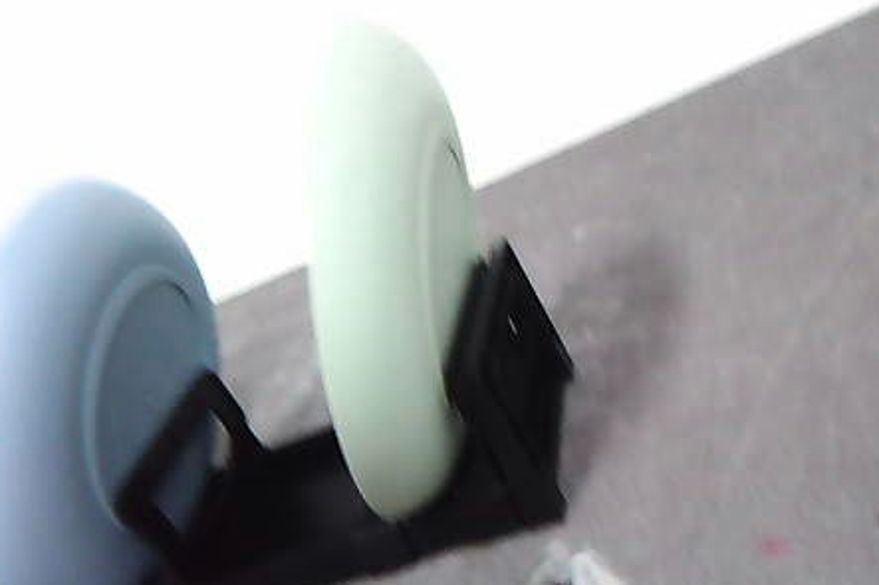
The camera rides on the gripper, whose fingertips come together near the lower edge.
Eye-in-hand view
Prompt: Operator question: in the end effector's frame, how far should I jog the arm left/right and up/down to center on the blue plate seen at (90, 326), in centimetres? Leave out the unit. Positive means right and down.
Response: -19, 3

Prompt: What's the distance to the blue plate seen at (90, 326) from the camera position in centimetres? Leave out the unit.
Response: 36

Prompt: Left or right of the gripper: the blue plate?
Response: left

